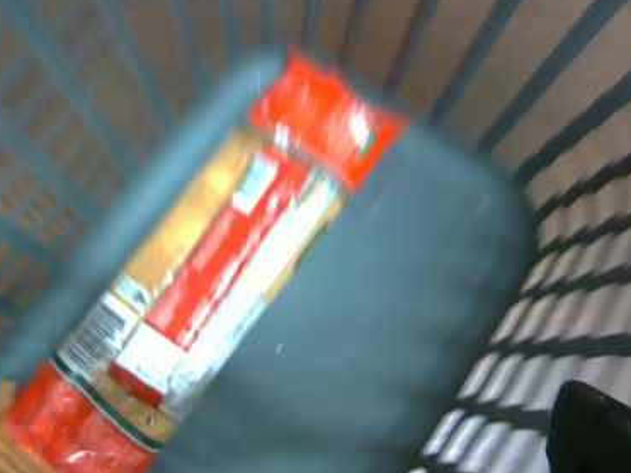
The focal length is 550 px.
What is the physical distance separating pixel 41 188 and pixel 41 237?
0.120ft

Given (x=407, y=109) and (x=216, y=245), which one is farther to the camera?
(x=407, y=109)

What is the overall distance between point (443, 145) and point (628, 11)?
145 mm

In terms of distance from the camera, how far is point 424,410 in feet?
1.075

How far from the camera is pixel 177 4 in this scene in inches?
10.94

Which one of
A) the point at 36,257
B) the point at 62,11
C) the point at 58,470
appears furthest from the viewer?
the point at 36,257

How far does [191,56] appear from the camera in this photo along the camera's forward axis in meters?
0.316

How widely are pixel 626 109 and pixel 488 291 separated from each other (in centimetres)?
12.8

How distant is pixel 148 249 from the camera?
1.039 ft

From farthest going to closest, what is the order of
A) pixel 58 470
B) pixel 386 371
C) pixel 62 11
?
pixel 386 371, pixel 58 470, pixel 62 11

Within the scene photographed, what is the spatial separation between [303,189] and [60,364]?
169 millimetres

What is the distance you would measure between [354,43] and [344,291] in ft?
0.504

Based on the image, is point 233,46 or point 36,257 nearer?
point 36,257

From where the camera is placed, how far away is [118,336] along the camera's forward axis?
294mm

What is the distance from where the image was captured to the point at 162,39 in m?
0.285

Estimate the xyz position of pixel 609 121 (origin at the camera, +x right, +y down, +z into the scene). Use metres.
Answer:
(0.142, -0.056, 0.285)

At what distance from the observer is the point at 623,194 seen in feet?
0.931

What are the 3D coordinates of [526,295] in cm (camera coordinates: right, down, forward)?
(11.7, 3.3, 32.9)

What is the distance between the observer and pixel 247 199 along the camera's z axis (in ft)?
1.034

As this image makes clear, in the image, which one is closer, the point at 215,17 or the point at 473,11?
the point at 473,11

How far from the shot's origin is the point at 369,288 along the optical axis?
13.73 inches

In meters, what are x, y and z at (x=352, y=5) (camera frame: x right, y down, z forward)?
(0.021, -0.134, 0.320)

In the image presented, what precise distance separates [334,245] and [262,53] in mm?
139
